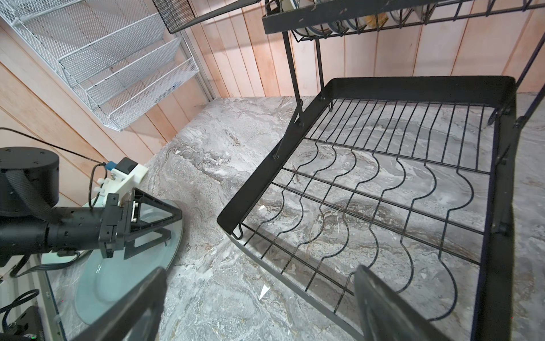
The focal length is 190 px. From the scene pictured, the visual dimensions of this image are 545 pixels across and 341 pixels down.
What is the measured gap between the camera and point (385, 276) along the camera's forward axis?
24.7 centimetres

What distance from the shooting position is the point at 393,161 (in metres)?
0.346

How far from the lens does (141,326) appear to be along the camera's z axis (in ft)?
0.215

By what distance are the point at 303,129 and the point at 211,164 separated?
256 millimetres

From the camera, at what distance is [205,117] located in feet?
2.335

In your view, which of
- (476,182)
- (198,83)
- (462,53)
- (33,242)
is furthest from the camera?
(198,83)

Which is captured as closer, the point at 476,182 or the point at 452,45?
the point at 476,182

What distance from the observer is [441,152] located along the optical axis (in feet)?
1.068

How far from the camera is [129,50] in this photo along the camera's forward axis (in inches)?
19.96

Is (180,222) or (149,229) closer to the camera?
(149,229)

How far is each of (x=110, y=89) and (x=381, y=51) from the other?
677 mm

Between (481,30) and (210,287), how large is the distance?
2.044ft

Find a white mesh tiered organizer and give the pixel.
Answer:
(116,58)

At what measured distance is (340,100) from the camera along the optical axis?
48.2 centimetres

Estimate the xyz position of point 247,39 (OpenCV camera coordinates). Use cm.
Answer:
(-8.1, -38.6, 59.3)

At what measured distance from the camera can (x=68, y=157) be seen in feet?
1.672

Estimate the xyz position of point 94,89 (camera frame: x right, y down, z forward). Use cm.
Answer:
(-43.9, -18.7, 44.1)

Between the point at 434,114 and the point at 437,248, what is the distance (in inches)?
10.36
